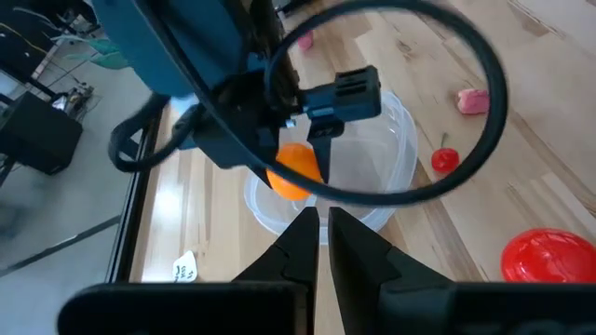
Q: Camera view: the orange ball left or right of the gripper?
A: Left.
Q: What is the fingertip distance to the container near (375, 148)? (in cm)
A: 23.5cm.
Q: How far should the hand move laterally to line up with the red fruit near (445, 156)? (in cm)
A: Right 12.1cm.
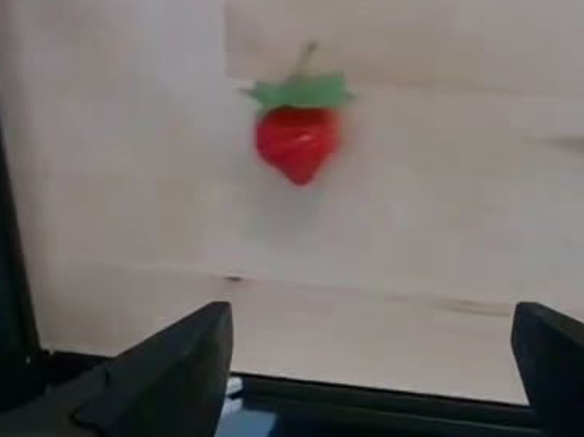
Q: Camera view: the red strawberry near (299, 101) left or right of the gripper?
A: Left.
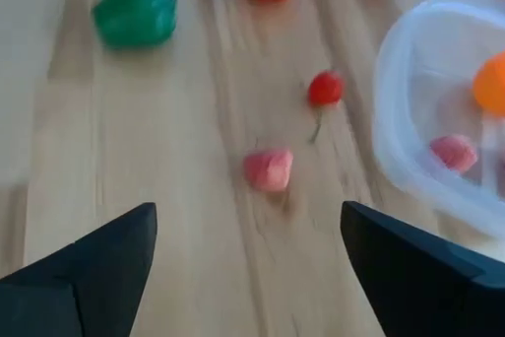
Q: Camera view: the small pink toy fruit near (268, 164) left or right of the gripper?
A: Right.
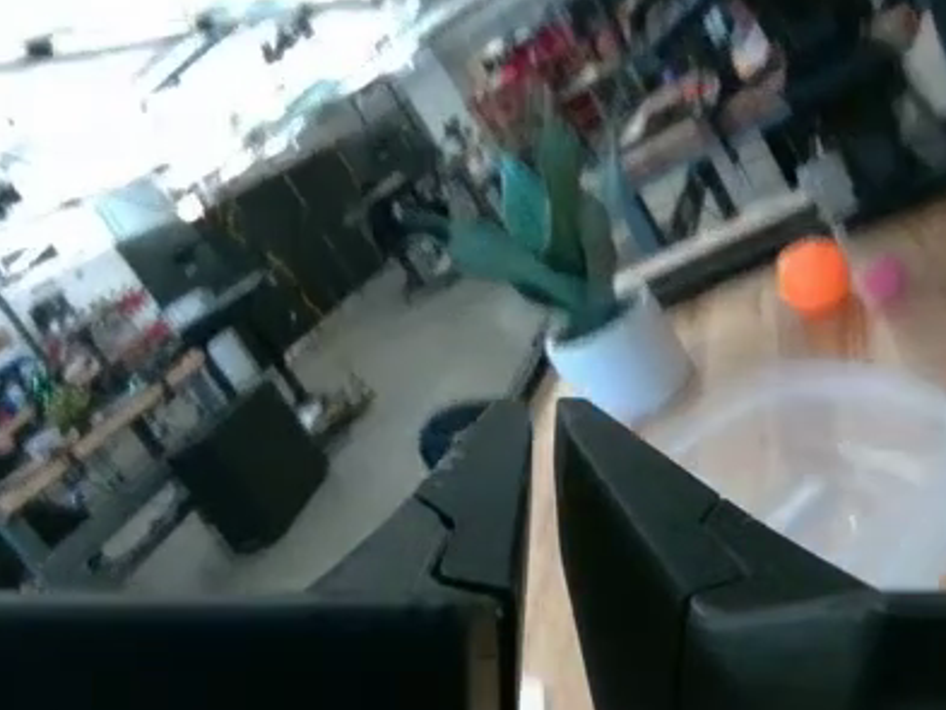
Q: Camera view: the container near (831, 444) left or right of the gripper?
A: Right.
